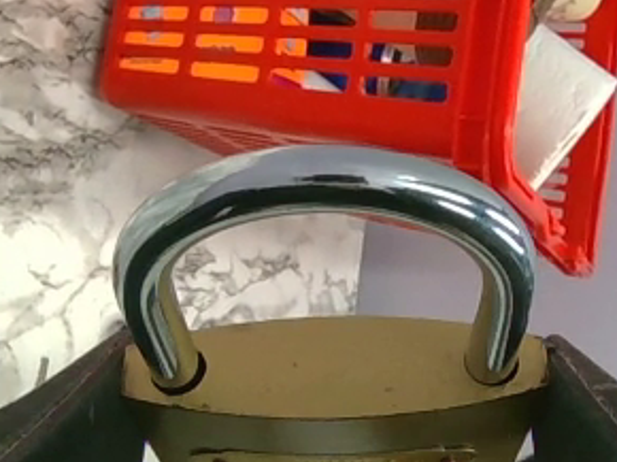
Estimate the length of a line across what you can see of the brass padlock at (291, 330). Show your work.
Physical size ≈ 5.5 cm
Endpoints: (137, 345), (529, 309)
Size in the image = √((529 − 137)² + (345 − 309)²) = 394 px
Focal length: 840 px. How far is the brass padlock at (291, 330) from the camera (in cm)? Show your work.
Depth = focal length × physical size / size in the image = 840 × 5.5 / 394 = 11.7 cm
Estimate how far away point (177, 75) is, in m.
0.428
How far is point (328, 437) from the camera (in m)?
0.122
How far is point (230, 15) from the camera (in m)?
0.419
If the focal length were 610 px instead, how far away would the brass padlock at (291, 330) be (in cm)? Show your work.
Depth = focal length × physical size / size in the image = 610 × 5.5 / 394 = 8.5 cm
